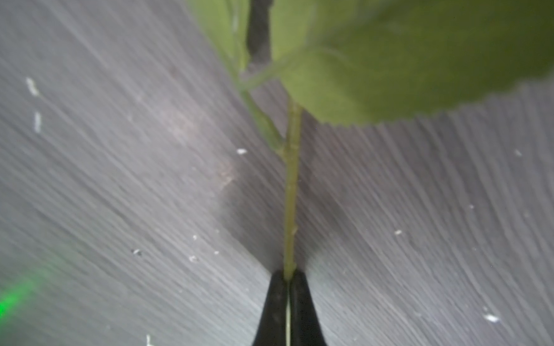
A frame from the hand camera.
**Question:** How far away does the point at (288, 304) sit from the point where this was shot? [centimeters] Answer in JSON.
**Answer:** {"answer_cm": 7.9}

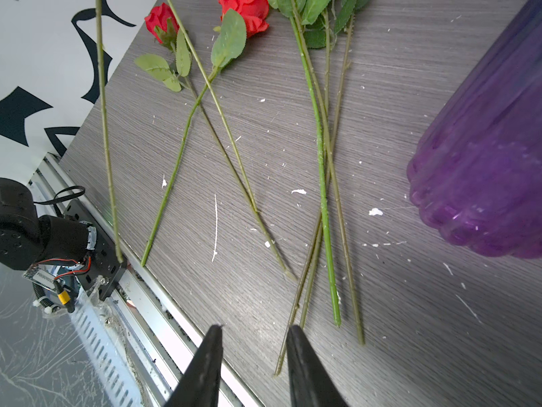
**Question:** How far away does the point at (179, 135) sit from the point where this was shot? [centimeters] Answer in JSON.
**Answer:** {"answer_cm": 34.9}

